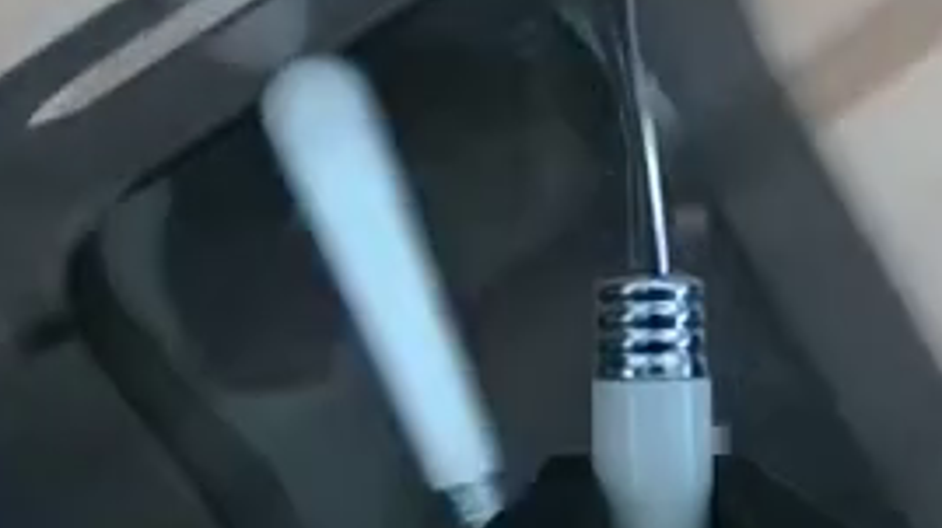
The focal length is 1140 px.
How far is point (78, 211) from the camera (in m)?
0.216
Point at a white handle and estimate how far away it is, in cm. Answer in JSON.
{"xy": [320, 113], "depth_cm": 20.5}
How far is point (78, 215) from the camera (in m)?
0.216
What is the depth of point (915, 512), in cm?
24.8
